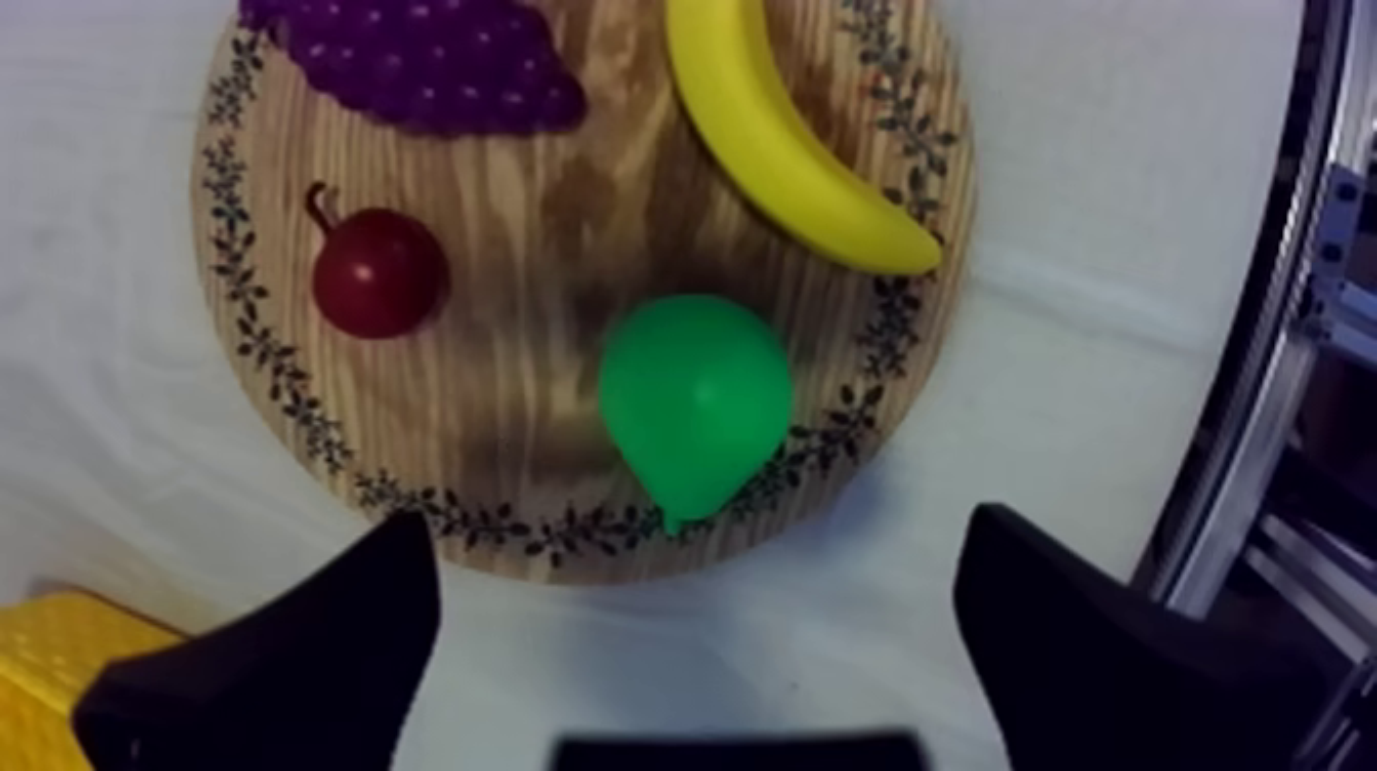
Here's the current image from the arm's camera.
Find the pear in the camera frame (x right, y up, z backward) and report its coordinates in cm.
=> (0.2, -0.3, -26.4)
